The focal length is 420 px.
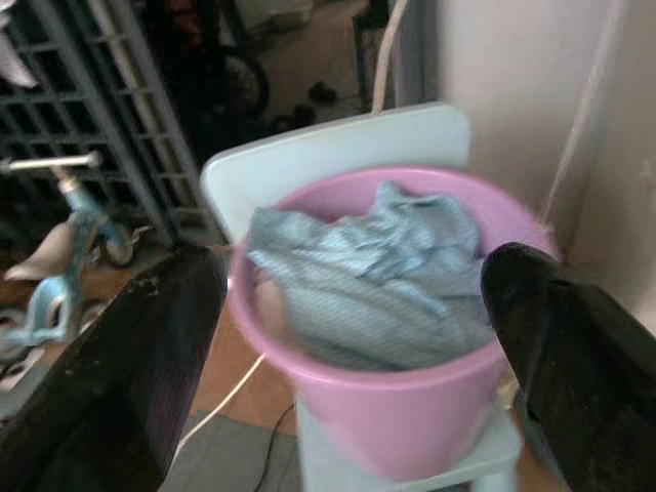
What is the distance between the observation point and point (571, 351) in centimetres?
6.8

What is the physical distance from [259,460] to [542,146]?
3.032 feet

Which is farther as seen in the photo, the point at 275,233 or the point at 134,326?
the point at 275,233

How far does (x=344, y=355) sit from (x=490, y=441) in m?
0.311

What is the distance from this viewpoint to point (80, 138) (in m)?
1.254

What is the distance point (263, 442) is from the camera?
91.5cm

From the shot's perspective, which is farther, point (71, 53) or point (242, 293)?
point (71, 53)

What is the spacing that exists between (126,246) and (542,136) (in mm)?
1233

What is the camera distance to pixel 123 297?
0.072m

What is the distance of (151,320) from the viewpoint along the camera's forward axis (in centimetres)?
6.6

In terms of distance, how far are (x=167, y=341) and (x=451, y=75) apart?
965 millimetres

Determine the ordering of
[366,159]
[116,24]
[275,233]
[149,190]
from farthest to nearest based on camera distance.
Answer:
[149,190]
[116,24]
[366,159]
[275,233]

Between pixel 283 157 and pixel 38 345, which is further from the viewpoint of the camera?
pixel 38 345

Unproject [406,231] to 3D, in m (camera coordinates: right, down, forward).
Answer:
(0.084, -0.016, 0.461)

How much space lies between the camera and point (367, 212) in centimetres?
57.3

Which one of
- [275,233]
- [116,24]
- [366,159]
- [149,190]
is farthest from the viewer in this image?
[149,190]

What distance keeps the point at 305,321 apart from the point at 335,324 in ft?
0.096

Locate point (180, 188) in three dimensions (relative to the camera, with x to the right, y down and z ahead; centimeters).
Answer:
(-46.7, -18.0, 130.5)

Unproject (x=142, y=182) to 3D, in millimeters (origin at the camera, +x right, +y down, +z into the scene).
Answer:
(-578, -194, 1287)

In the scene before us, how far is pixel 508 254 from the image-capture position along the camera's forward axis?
0.313ft

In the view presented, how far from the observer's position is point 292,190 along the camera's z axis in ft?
1.890

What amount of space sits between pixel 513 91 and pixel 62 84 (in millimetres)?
1197

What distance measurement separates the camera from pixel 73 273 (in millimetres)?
1145
